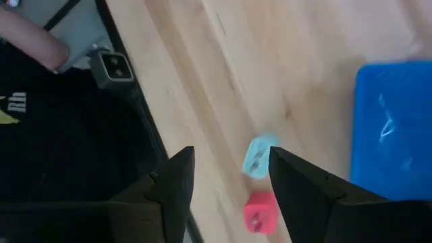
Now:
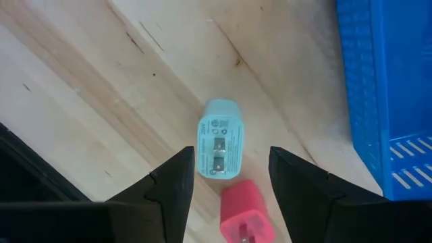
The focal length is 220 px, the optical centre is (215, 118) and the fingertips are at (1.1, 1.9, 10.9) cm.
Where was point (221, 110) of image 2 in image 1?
[266, 137]
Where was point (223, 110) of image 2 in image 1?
[267, 137]
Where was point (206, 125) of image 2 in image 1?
[255, 143]
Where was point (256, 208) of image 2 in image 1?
[269, 205]
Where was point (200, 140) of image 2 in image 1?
[249, 149]
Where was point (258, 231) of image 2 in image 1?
[266, 220]
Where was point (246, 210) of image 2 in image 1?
[262, 203]
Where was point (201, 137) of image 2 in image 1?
[250, 148]
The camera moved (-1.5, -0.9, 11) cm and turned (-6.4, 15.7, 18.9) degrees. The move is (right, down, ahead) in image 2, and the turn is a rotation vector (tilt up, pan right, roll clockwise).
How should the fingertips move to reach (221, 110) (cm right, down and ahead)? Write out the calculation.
Match in image 1: (266, 137)
Lens distortion: small
With the camera's turn undone = (266, 137) rotated by (6.4, -15.7, -18.9) degrees = (205, 105)
Parallax in x = 205 - 221 = -16 px
Pixels from centre = 205 - 215 = -10 px
Depth = (focal length * move right - pixels from centre * move ahead) / parallax = (220 * (-1.5) - (-10) * 11) / (-16) = (-330 - (-110)) / (-16) = -220 / (-16) = 13.8 cm
Right of the camera = (x - centre x) * depth / focal length = (221 - 215) * 13.8 / 220 = 0.4 cm
Down from the camera = (y - centre y) * depth / focal length = (110 - 118) * 13.8 / 220 = -0.5 cm
From the fingertips = (right, down, depth) - fingertips = (0.4, -0.5, 13.8) - (1.1, 1.9, 10.9) = (-0.7, -2.4, 2.9) cm
If I closed now, would that point be between the fingertips? no
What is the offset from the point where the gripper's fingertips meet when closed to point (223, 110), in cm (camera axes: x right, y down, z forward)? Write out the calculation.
Match in image 1: (267, 137)
Lens distortion: small
With the camera's turn undone = (267, 137) rotated by (6.4, -15.7, -18.9) degrees = (206, 105)
Parallax in x = 206 - 223 = -17 px
Pixels from centre = 206 - 215 = -9 px
Depth = (focal length * move right - pixels from centre * move ahead) / parallax = (220 * (-1.5) - (-9) * 11) / (-17) = (-330 - (-99)) / (-17) = -231 / (-17) = 13.6 cm
Right of the camera = (x - centre x) * depth / focal length = (223 - 215) * 13.6 / 220 = 0.5 cm
Down from the camera = (y - centre y) * depth / focal length = (110 - 118) * 13.6 / 220 = -0.5 cm
From the fingertips = (right, down, depth) - fingertips = (0.5, -0.5, 13.6) - (1.1, 1.9, 10.9) = (-0.6, -2.4, 2.7) cm
If I closed now, would that point be between the fingertips? no
